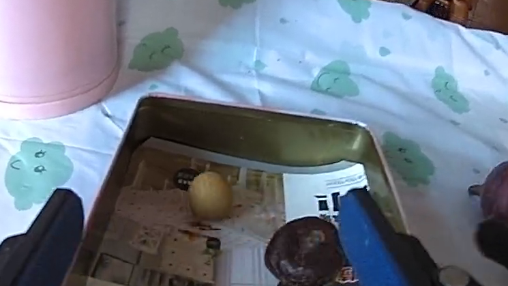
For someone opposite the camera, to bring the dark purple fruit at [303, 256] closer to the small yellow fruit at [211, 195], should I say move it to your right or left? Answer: right
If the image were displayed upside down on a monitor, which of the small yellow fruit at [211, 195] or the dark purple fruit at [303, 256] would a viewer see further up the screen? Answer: the dark purple fruit
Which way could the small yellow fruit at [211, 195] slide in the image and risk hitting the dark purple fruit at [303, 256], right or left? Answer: right
